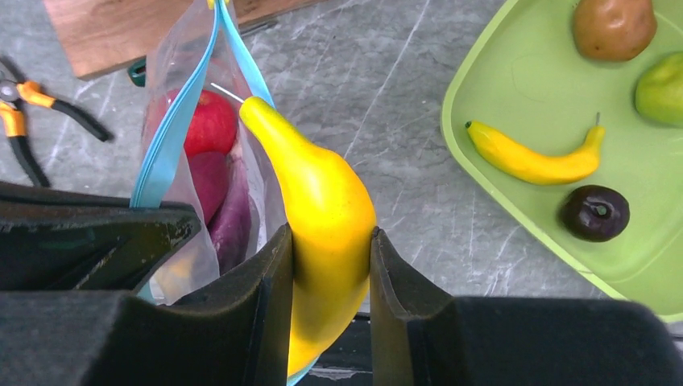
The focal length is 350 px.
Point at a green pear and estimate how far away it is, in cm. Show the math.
Location: (664, 89)
Opposite edges: (658, 61), (658, 122)
Apparent span = 122 - 61 = 61 px
Actual span ≈ 6.6 cm
Depth = focal length × actual span / apparent span = 350 × 6.6 / 61 = 37.9 cm
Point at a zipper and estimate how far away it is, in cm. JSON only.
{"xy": [174, 137], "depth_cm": 14.8}
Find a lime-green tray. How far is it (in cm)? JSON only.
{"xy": [515, 89], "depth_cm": 39.8}
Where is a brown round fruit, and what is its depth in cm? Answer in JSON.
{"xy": [614, 27], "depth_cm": 34.7}
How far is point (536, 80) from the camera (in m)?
0.398
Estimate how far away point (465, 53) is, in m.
0.392
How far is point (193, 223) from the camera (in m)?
0.173
